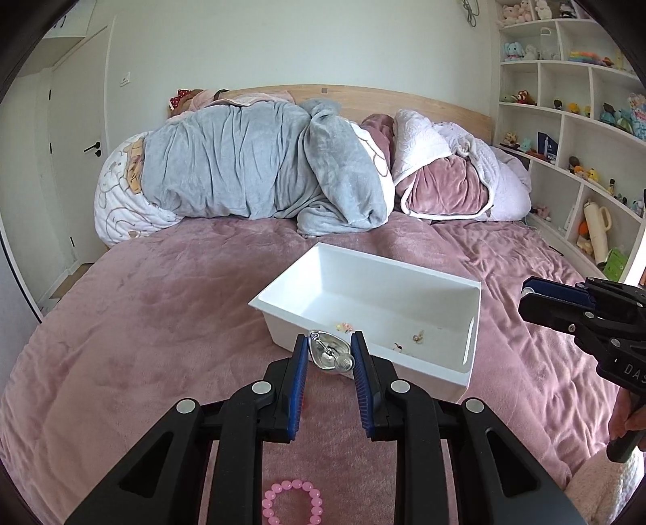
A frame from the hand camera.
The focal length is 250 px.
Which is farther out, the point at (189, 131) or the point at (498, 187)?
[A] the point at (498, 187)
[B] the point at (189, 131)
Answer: A
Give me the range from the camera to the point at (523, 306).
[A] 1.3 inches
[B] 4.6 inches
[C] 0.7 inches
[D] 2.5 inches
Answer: B
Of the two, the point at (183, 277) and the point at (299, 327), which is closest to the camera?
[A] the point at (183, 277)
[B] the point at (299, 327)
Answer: B
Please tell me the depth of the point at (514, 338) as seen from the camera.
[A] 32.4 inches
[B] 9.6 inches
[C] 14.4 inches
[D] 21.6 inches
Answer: C
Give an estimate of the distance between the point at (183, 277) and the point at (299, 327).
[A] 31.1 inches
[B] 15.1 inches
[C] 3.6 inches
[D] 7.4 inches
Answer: B
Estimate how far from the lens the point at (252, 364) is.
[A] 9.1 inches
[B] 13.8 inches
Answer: B
